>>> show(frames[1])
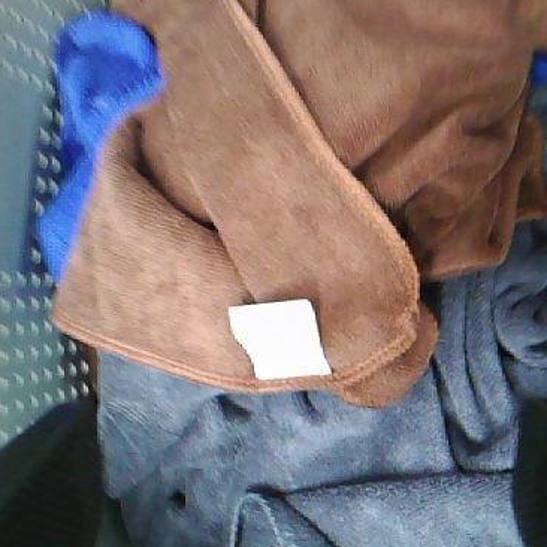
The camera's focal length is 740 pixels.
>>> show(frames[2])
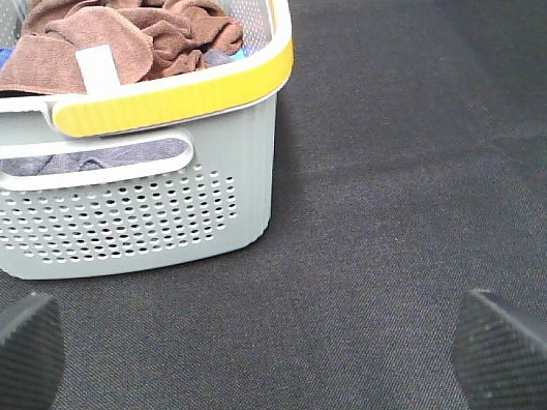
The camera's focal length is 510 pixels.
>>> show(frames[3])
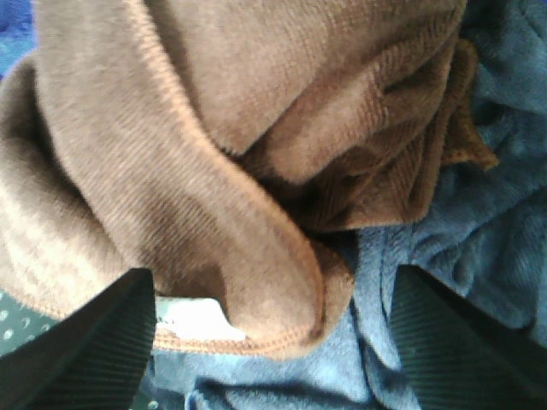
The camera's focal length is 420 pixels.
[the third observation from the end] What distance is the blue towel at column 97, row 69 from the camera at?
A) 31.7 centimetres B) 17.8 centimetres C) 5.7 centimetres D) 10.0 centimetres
A
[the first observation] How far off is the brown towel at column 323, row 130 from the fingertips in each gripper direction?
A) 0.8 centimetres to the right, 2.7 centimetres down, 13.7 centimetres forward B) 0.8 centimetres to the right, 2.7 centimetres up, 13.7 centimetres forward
B
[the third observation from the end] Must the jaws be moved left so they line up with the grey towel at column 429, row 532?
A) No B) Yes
A
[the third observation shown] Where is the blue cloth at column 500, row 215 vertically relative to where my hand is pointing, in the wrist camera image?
0.8 centimetres up.
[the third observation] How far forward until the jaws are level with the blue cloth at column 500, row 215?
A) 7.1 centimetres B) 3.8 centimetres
B
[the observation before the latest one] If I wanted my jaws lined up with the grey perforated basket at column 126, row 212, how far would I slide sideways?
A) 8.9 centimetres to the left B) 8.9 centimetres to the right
A
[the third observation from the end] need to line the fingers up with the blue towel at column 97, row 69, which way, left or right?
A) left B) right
A
